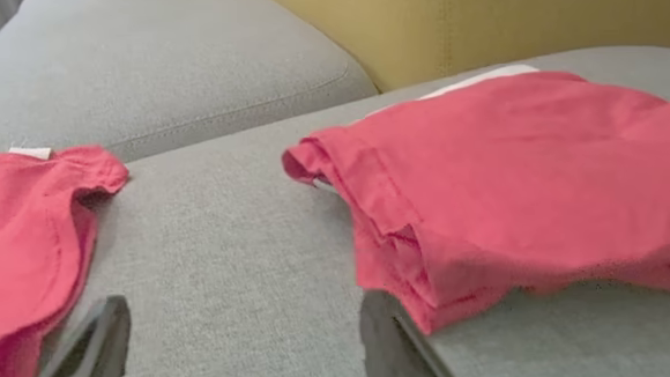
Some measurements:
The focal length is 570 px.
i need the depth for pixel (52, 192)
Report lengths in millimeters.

311

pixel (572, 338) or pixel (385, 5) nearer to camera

pixel (572, 338)

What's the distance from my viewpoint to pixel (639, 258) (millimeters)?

190

